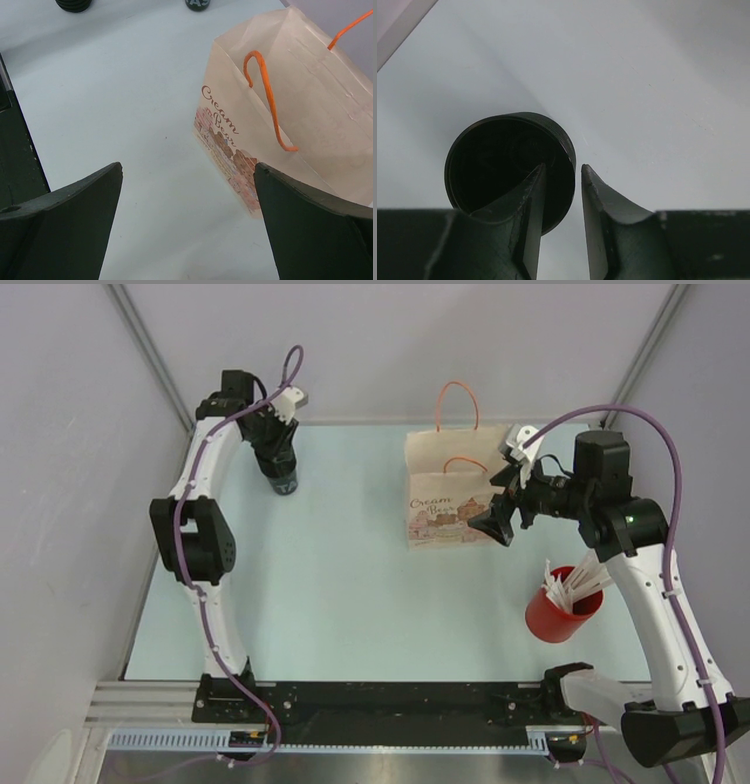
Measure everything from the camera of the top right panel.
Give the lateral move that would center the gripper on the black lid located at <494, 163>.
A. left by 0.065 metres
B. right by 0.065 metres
A
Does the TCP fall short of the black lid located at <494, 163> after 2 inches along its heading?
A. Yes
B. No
B
